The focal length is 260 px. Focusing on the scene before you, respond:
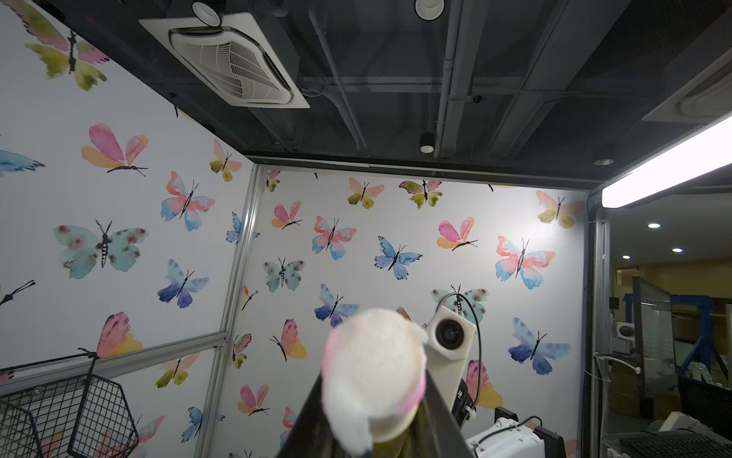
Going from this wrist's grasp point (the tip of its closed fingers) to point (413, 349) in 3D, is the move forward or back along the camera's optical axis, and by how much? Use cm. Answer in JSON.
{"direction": "back", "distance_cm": 3.1}

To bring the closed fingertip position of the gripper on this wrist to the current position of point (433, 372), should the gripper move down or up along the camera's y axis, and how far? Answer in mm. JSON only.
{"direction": "down", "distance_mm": 41}

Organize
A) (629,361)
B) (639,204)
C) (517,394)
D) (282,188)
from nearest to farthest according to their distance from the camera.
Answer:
(629,361), (639,204), (517,394), (282,188)

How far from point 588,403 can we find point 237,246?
42.20 inches

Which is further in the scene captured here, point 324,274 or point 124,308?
point 324,274

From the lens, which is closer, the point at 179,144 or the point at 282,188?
the point at 179,144

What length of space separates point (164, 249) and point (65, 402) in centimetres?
31.0

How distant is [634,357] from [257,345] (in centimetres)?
95.5

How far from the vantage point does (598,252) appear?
2.180 feet

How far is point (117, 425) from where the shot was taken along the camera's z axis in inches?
21.88

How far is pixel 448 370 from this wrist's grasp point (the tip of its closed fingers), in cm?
10.7

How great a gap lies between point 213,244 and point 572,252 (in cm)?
103.2

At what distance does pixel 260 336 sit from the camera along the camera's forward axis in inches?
33.06

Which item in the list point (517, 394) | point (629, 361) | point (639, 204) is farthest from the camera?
point (517, 394)

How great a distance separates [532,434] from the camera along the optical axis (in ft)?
1.201

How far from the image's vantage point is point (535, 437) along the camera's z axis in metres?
0.363

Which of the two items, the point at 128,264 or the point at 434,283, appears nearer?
the point at 128,264

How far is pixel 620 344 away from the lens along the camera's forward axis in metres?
0.611

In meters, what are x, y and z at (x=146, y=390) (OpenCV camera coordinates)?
(-0.556, 0.367, 0.638)

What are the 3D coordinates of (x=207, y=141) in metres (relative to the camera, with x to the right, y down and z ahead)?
(-0.452, -0.241, 0.717)

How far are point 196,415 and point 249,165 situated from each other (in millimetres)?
760

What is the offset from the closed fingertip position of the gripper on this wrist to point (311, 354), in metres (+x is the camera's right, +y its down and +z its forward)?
(-0.180, 0.304, 0.706)

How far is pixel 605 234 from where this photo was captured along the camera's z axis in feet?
2.189

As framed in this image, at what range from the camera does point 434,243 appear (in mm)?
769

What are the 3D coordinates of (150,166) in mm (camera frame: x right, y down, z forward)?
(-501, -143, 585)

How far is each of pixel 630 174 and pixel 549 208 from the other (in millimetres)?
195

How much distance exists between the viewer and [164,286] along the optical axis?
2.140 feet
